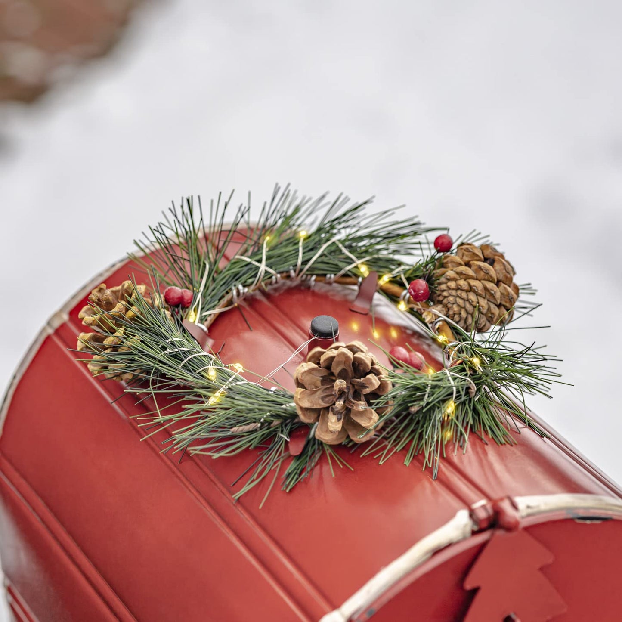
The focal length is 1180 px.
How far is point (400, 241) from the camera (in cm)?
73.4
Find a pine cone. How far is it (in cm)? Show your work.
Position in the image: (341, 391)
Endpoints: (339, 442), (341, 342)
Size in pixels = √((341 - 339)² + (442 - 342)²) = 100 px
True size ≈ 5.1 cm
Depth = focal length · true size / size in pixels = 1180 · 5.1 / 100 = 60.2 cm
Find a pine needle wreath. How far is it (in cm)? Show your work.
Position in the image: (272, 411)
Endpoints: (93, 303), (555, 377)
Size in pixels = √((555 - 93)² + (377 - 303)²) = 468 px
True size ≈ 26.3 cm
Depth = focal length · true size / size in pixels = 1180 · 26.3 / 468 = 66.3 cm
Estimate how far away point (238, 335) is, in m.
0.678
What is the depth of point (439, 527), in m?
0.582
